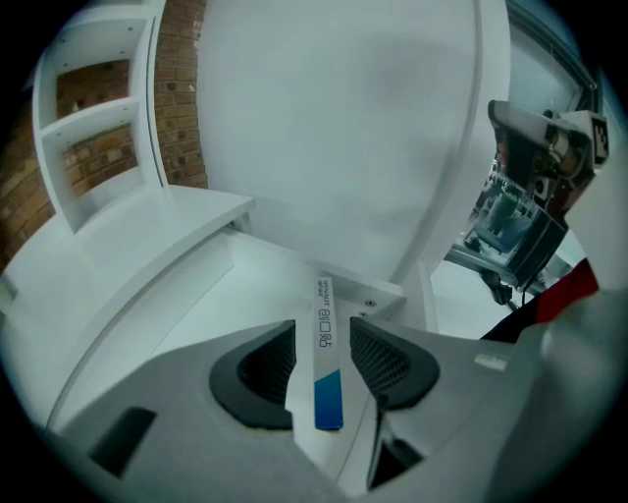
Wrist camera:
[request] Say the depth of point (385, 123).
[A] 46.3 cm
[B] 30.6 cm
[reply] [B] 30.6 cm
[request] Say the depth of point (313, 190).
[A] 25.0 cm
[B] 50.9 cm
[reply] [B] 50.9 cm
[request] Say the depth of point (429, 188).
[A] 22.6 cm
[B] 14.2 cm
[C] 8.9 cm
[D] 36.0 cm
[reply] [D] 36.0 cm
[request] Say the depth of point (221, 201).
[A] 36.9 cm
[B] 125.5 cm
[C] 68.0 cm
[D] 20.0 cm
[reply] [D] 20.0 cm
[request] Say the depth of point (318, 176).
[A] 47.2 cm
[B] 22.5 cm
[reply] [A] 47.2 cm
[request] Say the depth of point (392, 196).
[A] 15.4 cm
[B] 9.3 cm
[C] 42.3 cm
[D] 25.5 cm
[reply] [C] 42.3 cm
